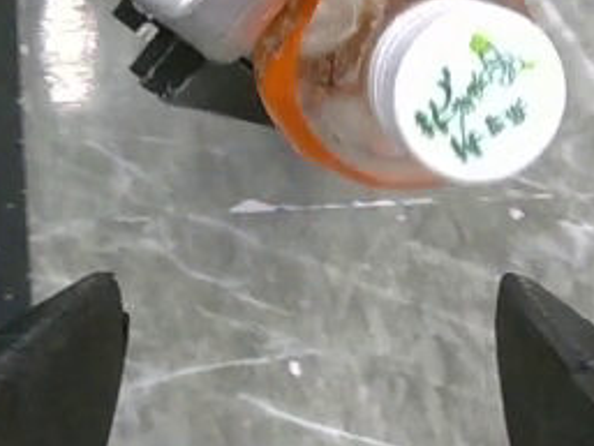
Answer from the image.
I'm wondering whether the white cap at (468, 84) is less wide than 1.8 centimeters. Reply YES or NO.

NO

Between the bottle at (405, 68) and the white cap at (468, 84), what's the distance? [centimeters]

1.1

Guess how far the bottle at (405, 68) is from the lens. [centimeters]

14.8

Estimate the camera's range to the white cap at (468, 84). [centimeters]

15.0

